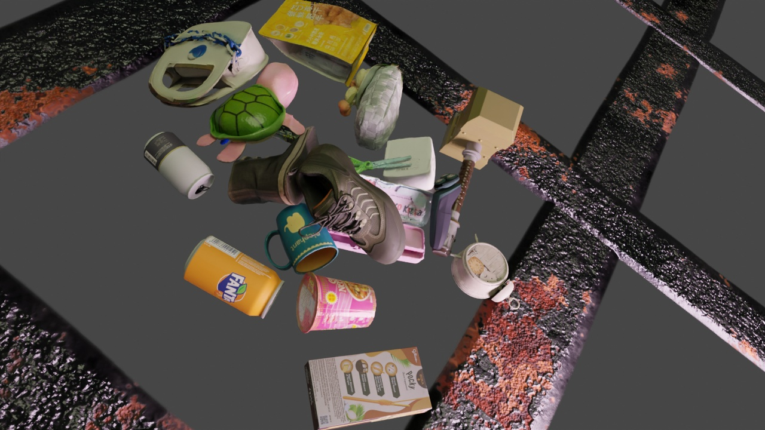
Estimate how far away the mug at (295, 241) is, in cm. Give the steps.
Opposite edges: (279, 212), (326, 266)
Real size ≈ 12.2 cm
Apparent size = sqrt((326 - 279)^2 + (266 - 212)^2) = 72 px
Focal length ≈ 550 px
Distance = focal length * real size / apparent size = 550 * 12.2 / 72 = 93.2 cm
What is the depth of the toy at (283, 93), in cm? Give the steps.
Opposite edges: (296, 74), (217, 159)
Real size ≈ 20.9 cm
Apparent size = sqrt((296 - 217)^2 + (159 - 74)^2) = 116 px
Distance = focal length * real size / apparent size = 550 * 20.9 / 116 = 99.1 cm
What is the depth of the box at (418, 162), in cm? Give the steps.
Opposite edges: (422, 136), (422, 190)
Real size ≈ 10.7 cm
Apparent size = 190 - 136 = 54 px
Distance = focal length * real size / apparent size = 550 * 10.7 / 54 = 109.0 cm
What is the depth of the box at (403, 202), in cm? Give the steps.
Opposite edges: (329, 231), (425, 252)
Real size ≈ 18.2 cm
Apparent size = sqrt((425 - 329)^2 + (252 - 231)^2) = 98 px
Distance = focal length * real size / apparent size = 550 * 18.2 / 98 = 102.1 cm
